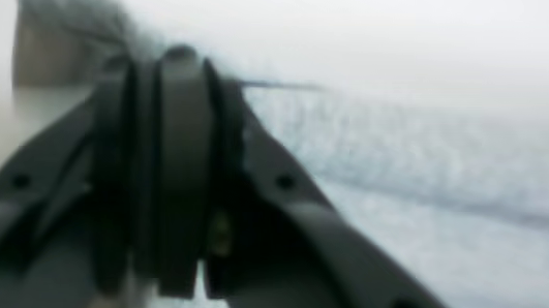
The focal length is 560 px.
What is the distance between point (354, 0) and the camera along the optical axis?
29.4 centimetres

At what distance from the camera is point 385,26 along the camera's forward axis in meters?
0.298

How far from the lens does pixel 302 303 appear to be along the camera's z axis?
0.253ft

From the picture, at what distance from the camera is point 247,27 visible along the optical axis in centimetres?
27.2

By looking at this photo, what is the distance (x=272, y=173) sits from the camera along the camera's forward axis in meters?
0.091

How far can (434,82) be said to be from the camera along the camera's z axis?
0.300 m

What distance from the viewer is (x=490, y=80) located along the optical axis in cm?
31.1

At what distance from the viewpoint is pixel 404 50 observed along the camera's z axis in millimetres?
299

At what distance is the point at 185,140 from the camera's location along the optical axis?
0.095 meters

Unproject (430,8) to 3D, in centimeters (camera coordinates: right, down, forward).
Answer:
(7.8, -7.6, 30.8)
